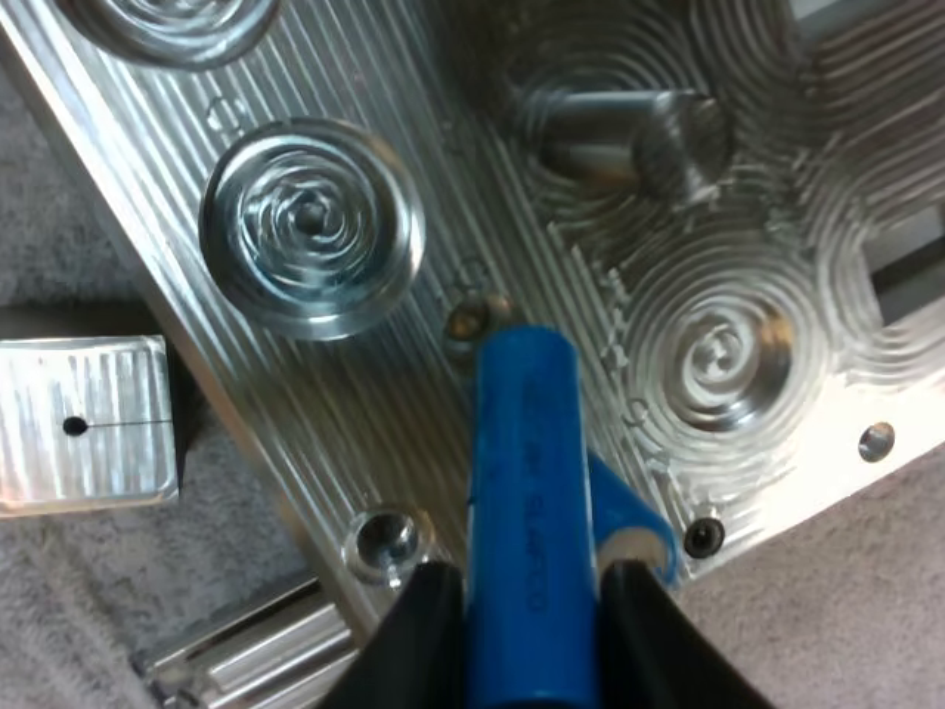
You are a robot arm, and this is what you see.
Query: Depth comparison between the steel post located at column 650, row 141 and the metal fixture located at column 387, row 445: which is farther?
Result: the metal fixture
